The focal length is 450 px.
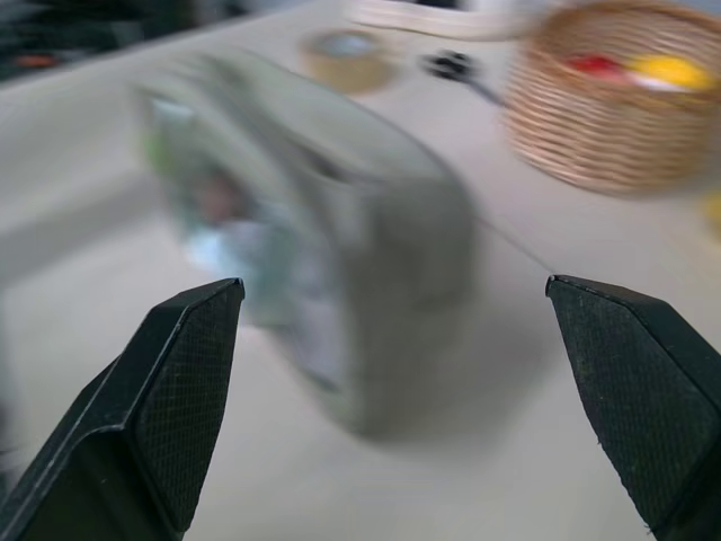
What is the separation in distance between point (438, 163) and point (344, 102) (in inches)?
3.09

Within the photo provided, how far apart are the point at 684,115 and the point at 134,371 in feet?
1.405

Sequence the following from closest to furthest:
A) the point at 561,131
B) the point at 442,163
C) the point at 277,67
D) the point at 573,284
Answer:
the point at 573,284
the point at 442,163
the point at 277,67
the point at 561,131

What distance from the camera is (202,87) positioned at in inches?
10.21

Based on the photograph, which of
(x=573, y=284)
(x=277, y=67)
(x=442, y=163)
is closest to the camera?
(x=573, y=284)

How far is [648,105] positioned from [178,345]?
402 millimetres

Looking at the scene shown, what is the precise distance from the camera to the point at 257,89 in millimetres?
277

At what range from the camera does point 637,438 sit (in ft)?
0.231

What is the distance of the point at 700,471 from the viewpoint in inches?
2.38

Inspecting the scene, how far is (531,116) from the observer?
421mm

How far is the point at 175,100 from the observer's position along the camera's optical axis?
26.5 cm

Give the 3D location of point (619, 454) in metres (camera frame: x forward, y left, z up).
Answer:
(0.073, -0.043, -0.031)

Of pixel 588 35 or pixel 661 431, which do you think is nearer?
pixel 661 431

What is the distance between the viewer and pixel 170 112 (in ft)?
0.903

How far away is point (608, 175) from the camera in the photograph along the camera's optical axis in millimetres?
397

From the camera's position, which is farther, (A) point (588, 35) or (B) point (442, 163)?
(A) point (588, 35)

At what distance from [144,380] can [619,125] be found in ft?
1.343

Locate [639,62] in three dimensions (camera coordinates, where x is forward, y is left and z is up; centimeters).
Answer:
(46.6, -29.5, 21.5)

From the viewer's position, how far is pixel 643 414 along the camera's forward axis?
6.9 centimetres

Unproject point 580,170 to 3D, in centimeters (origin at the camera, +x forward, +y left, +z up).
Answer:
(40.7, -20.3, 8.8)
